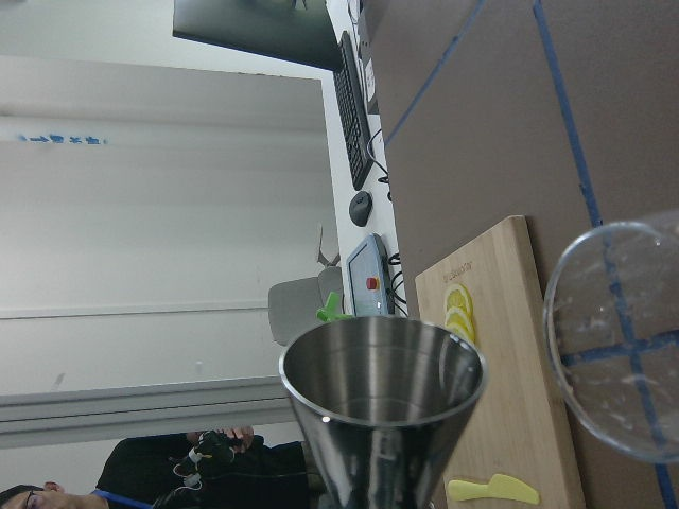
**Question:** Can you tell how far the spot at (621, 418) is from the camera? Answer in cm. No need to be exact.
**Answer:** ~37 cm.

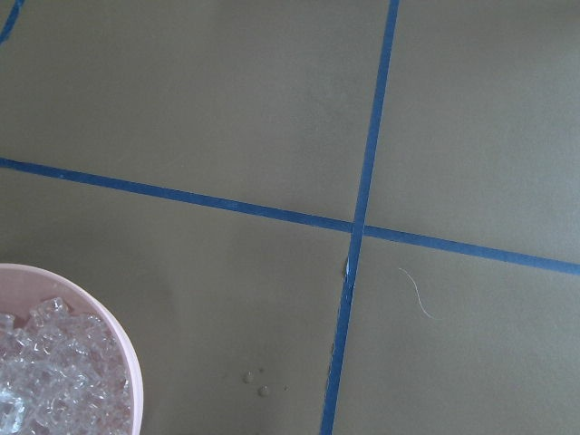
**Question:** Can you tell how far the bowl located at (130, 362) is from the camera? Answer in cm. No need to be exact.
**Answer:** ~28 cm.

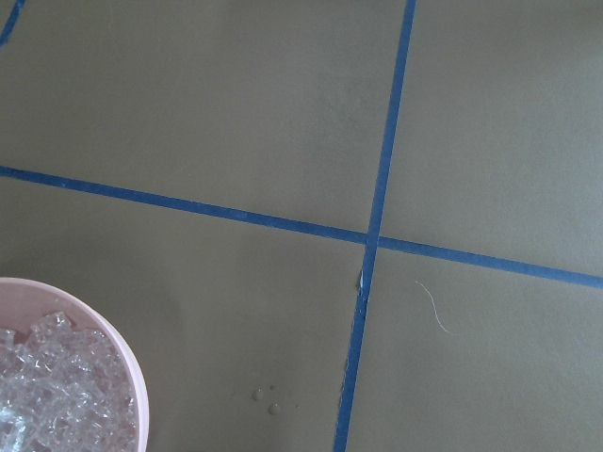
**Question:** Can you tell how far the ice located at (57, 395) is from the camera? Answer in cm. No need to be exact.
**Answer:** ~32 cm.

